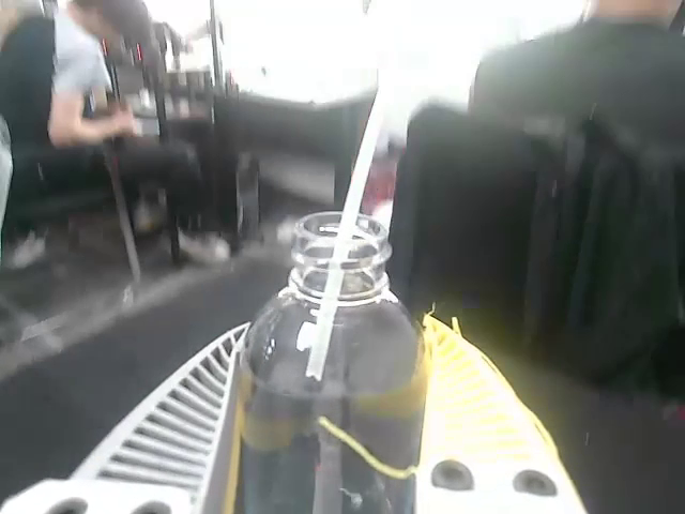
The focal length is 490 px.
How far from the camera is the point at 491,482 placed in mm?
75

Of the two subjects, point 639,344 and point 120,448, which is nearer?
point 120,448

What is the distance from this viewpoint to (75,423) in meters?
0.403

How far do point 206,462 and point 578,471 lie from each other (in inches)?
15.62

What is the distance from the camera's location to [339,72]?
2.657m

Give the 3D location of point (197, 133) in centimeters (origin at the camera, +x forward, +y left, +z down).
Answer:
(236.7, 64.6, -57.4)

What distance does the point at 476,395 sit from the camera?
0.099 m

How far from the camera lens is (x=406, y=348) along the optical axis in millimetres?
106

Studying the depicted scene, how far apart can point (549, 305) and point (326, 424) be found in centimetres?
60.3

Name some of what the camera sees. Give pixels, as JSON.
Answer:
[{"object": "thin white tube", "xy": [339, 257]}]

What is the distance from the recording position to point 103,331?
0.519m

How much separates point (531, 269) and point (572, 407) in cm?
21.5

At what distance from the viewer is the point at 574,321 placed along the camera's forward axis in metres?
0.627

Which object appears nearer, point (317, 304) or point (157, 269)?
point (317, 304)

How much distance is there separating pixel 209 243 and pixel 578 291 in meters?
1.874

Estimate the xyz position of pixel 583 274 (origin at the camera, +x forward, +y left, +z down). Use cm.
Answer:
(60.1, -31.2, 2.8)

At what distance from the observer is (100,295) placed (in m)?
1.841
